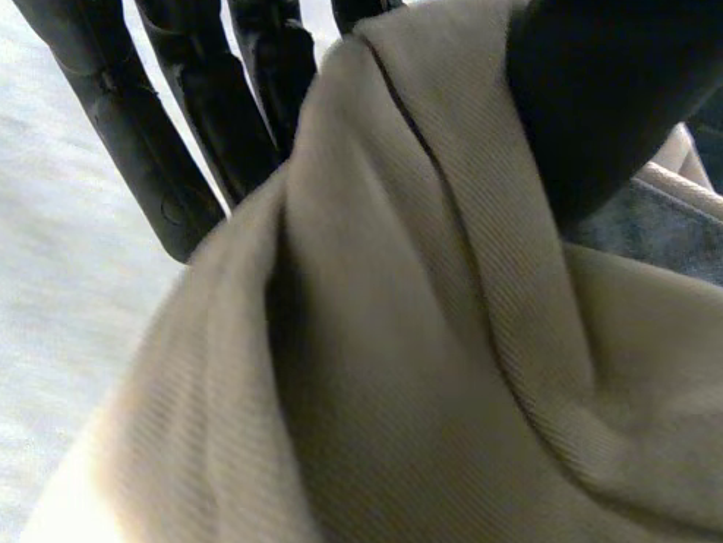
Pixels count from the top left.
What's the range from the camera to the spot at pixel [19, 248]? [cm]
55cm
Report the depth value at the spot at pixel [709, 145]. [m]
0.45m
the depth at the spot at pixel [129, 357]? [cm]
59cm
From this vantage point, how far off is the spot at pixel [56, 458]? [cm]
54cm
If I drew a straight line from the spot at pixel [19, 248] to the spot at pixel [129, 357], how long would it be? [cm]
15cm
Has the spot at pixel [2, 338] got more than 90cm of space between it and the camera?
No
